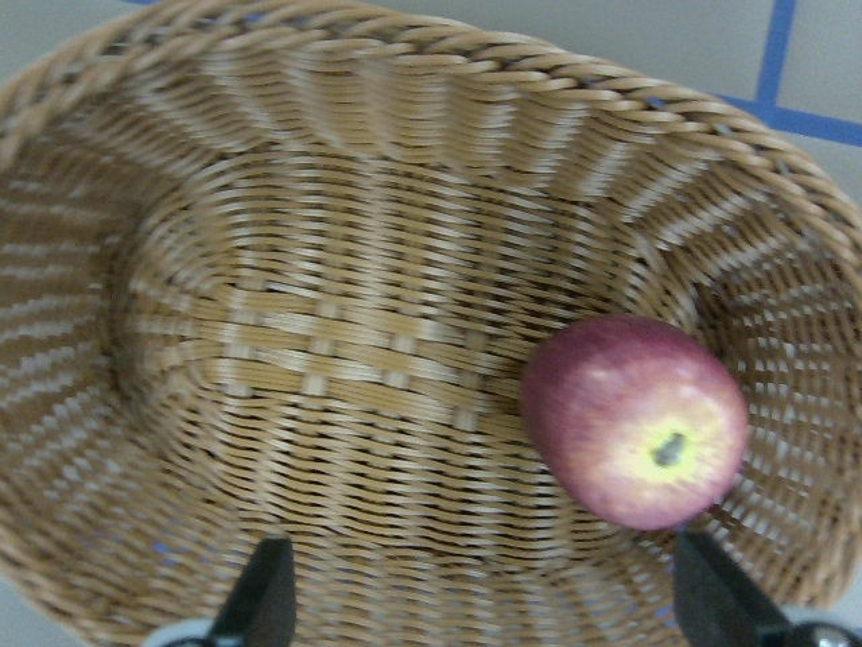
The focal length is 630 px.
1. Dragging the wicker basket located at column 301, row 228 to the right in the image: toward the centre or away from the centre?
A) toward the centre
B) away from the centre
A
2. Suppose a sheet of paper hides the photo's left half. Would most of the red apple located at column 636, row 417 be hidden?
A) no
B) yes
A
